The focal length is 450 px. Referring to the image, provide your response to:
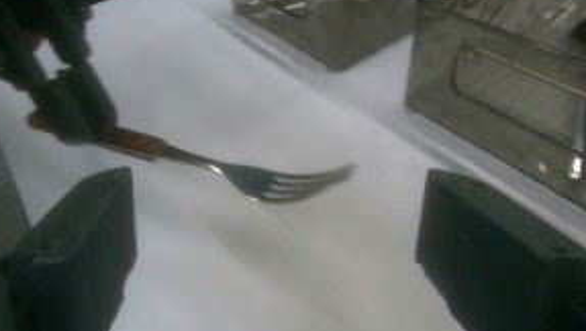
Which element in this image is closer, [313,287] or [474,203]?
[474,203]

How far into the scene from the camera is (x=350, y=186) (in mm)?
266

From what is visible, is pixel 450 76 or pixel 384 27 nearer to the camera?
pixel 450 76

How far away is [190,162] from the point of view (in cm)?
23.8

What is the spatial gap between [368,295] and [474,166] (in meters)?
0.108

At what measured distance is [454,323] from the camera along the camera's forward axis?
0.680 feet

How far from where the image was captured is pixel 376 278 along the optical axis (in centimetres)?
22.4

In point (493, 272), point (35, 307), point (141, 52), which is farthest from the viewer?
point (141, 52)

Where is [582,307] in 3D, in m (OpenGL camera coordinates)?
(0.044, -0.022, -0.073)

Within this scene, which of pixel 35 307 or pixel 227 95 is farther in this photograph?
pixel 227 95

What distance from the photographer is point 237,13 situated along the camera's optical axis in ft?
1.365

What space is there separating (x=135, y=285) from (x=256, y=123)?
0.137 metres

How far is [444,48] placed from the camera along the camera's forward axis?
10.32 inches

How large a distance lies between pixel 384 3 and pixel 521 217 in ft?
0.920

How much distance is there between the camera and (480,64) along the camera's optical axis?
250 mm

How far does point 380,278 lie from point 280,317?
0.173ft

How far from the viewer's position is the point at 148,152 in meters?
0.236

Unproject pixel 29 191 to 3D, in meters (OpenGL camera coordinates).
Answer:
(-0.173, -0.017, -0.272)

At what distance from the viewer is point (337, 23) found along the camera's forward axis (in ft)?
1.037

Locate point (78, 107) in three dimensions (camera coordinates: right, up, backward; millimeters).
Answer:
(-120, 33, -235)

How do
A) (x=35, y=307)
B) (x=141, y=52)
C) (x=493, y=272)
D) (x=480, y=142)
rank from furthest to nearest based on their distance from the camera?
(x=141, y=52) → (x=480, y=142) → (x=493, y=272) → (x=35, y=307)
